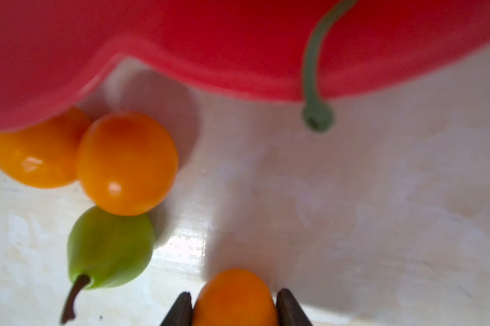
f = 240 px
Measuring x from the photo's centre, increasing to the right, is the green pear's horizontal error positive or negative? Return JSON. Answer: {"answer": "negative"}
If the image gets a direction arrow showing which way the green pear must move to reach the gripper, does it point left or right? Return JSON. Answer: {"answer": "right"}
